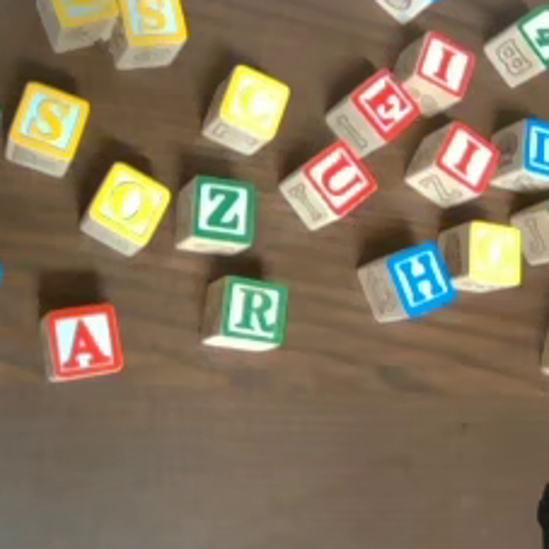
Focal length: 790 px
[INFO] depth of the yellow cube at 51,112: 354 mm
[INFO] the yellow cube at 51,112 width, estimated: 29 mm
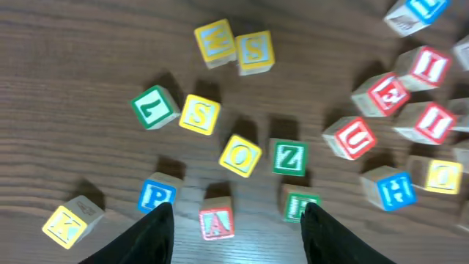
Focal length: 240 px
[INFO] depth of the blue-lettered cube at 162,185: 212 mm
